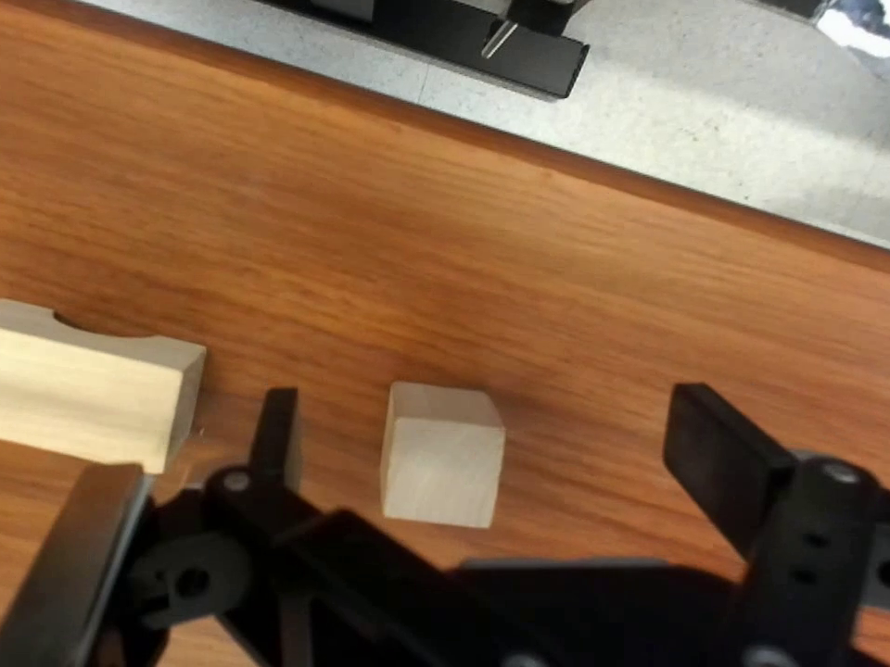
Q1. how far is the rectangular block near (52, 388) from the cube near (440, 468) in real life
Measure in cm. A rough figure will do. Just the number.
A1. 11

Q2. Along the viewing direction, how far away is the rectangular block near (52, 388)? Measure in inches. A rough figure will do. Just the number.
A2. 7

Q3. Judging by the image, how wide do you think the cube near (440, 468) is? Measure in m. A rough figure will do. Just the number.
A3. 0.03

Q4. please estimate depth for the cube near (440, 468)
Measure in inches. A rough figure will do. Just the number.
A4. 7

